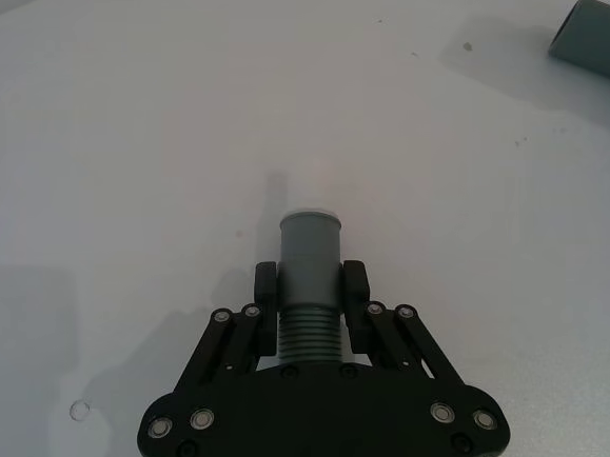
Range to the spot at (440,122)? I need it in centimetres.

Roughly 25 cm.

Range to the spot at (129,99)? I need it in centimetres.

Roughly 26 cm.

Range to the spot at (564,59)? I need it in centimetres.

Roughly 26 cm.

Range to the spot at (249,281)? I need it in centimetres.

Roughly 21 cm.

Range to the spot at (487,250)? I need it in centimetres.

Roughly 21 cm.

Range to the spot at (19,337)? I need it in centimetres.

Roughly 19 cm.

